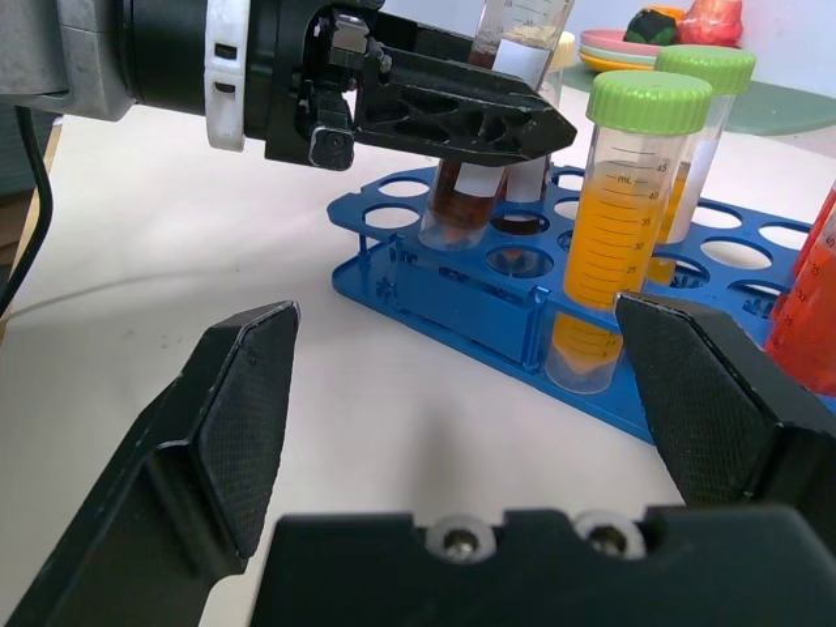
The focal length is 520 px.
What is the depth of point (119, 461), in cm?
6.0
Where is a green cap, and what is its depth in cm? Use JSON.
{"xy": [631, 101], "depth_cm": 13.9}
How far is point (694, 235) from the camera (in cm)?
22.8
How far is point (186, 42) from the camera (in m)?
0.138
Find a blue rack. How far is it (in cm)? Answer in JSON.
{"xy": [460, 297], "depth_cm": 21.1}
